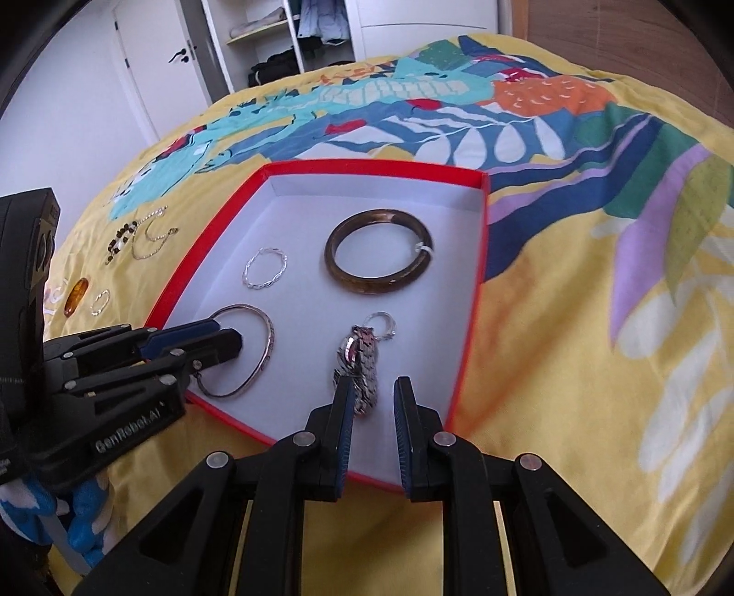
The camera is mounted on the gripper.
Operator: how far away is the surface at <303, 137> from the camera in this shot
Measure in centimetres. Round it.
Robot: 34 cm
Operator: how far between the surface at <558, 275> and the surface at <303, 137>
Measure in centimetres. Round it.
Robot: 37 cm
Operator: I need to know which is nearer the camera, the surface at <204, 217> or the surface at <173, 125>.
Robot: the surface at <204, 217>
